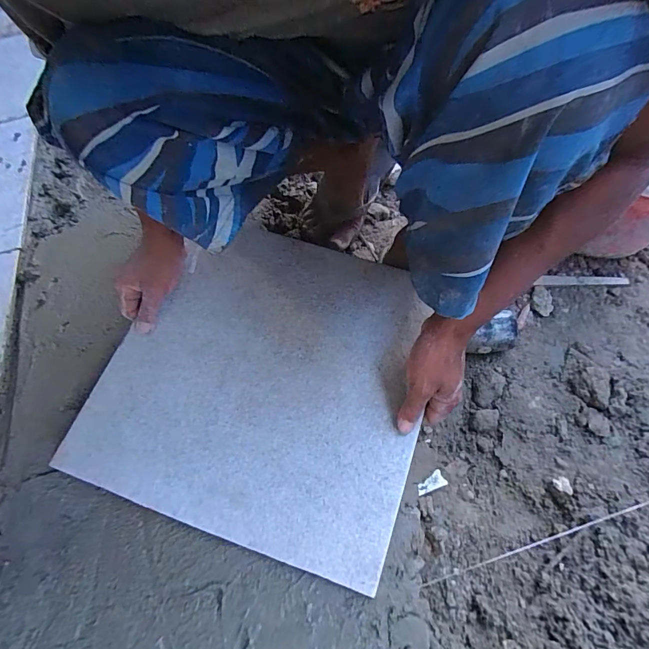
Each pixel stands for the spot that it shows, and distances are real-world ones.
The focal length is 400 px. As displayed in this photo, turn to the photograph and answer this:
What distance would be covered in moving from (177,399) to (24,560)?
24.4 cm

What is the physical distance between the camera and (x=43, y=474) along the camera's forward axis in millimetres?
505

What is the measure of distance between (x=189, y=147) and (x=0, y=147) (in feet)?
2.591

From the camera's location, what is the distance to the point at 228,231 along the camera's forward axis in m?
0.387

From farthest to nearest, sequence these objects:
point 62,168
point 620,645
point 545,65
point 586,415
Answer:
point 62,168 > point 586,415 > point 620,645 > point 545,65

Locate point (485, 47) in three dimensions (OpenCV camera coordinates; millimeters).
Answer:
(78, -135, 193)

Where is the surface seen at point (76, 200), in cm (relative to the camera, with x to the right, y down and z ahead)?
(-48.0, -23.9, 76.8)

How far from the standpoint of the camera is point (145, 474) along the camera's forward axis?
45.9 centimetres

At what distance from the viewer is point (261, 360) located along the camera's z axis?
50.9cm

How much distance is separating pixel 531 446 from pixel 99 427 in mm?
549

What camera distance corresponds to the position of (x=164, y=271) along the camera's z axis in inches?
19.90

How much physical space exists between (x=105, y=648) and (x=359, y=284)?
496mm

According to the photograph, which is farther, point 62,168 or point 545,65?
point 62,168

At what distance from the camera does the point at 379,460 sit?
45.5 centimetres

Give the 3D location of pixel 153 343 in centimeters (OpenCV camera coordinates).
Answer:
(-22.6, 2.5, 52.4)

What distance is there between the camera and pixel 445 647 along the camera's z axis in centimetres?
40.0

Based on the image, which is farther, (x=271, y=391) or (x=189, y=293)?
(x=189, y=293)

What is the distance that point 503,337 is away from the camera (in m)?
0.546

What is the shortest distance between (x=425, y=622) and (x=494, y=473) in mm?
194

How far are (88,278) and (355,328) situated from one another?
44.9cm

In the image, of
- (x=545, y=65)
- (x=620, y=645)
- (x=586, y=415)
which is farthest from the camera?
(x=586, y=415)

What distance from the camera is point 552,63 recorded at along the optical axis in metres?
0.188
